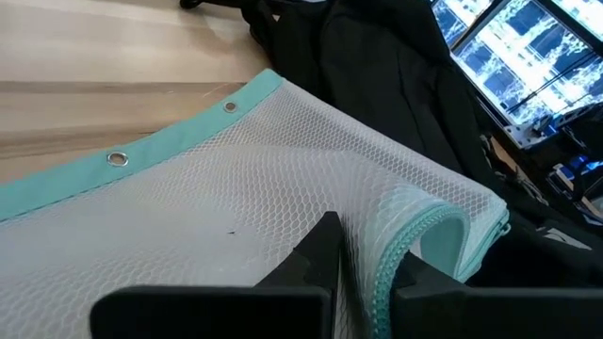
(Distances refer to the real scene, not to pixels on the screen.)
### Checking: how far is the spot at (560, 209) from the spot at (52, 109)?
approximately 69.3 centimetres

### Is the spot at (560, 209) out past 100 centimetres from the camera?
no

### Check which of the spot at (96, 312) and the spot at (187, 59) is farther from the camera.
the spot at (187, 59)

